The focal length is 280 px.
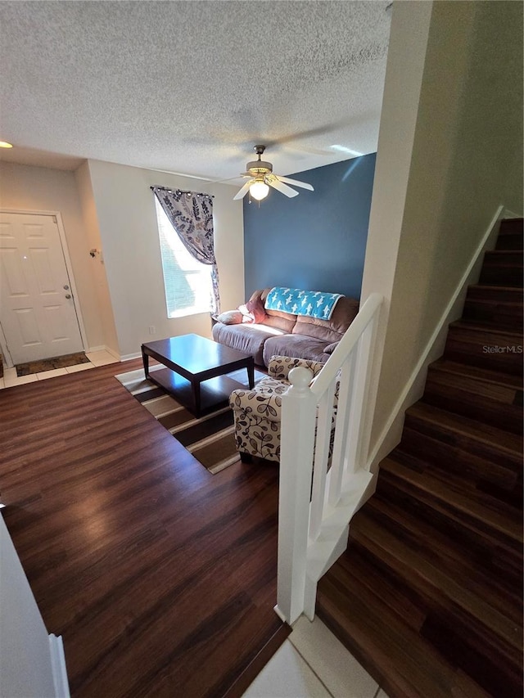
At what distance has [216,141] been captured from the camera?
2.75m

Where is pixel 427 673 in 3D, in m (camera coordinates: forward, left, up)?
(0.95, -0.57, -1.12)

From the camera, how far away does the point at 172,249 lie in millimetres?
4242

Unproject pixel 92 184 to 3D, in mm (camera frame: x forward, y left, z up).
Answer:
(3334, 2046, 1991)

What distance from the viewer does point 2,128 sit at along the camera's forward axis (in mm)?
2373

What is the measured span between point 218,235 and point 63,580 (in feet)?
14.8

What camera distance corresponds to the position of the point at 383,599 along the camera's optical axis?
44.0 inches

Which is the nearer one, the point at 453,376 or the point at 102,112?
the point at 453,376

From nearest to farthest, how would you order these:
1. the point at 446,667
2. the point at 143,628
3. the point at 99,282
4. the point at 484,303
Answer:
1. the point at 446,667
2. the point at 143,628
3. the point at 484,303
4. the point at 99,282

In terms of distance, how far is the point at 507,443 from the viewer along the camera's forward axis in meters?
1.15

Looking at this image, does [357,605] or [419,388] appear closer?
[357,605]

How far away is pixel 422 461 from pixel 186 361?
2.17 metres

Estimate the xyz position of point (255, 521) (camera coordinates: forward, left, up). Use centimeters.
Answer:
(163, 4, -102)

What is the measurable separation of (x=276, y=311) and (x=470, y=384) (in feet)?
10.3

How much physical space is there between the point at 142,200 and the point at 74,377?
252 centimetres

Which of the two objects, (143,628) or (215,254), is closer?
(143,628)

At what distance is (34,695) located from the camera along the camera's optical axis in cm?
75

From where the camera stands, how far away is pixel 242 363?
2.88m

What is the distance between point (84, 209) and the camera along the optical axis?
378cm

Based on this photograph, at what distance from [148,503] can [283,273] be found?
375cm

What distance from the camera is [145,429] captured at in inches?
98.0

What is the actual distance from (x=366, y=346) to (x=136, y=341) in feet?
12.4

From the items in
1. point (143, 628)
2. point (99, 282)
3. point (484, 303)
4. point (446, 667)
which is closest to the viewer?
point (446, 667)
